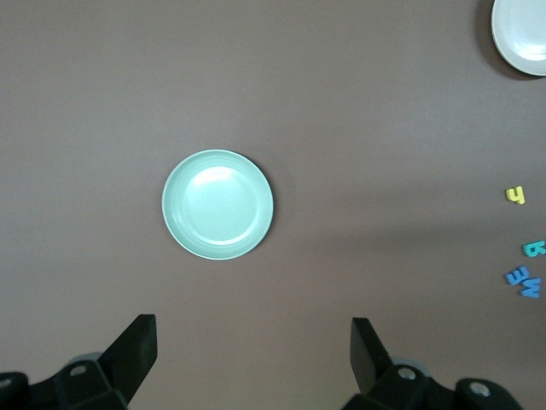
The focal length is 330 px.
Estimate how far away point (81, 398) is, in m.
0.09
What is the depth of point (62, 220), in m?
0.63
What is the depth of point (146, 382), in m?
0.67
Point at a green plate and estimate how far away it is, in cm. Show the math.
Position in the image: (175, 224)
Edge pixels: (162, 205), (273, 205)
Apparent span = 273 - 162 = 111 px
Real span ≈ 20.1 cm
Distance = focal length × real span / apparent span = 330 × 20.1 / 111 = 59.8 cm
